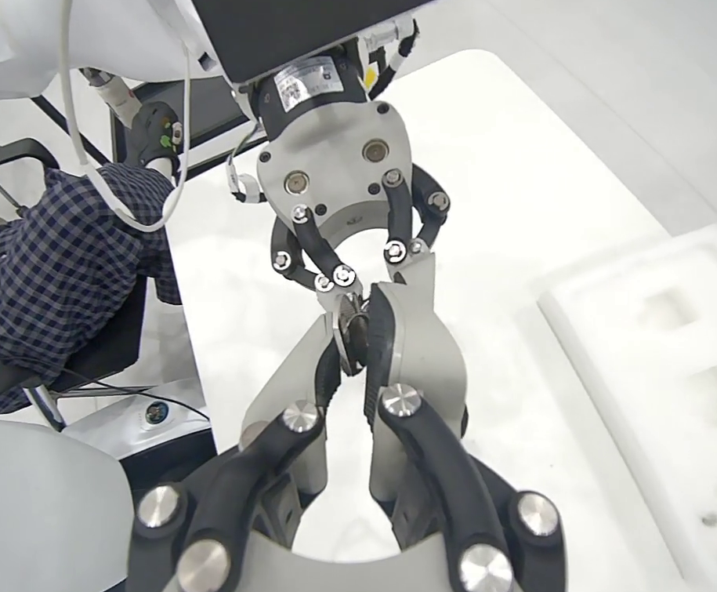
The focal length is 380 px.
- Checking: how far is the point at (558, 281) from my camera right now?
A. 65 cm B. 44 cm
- B
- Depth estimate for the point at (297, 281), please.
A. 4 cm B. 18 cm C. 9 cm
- B
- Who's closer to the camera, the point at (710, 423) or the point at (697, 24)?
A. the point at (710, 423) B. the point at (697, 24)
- A
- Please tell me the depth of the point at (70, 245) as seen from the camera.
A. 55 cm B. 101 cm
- A
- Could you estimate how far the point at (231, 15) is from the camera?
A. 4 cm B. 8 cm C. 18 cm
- B
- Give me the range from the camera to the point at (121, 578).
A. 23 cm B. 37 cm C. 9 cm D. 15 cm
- B
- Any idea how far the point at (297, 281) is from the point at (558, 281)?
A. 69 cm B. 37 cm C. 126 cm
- B
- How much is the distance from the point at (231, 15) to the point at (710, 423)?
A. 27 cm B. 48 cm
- B
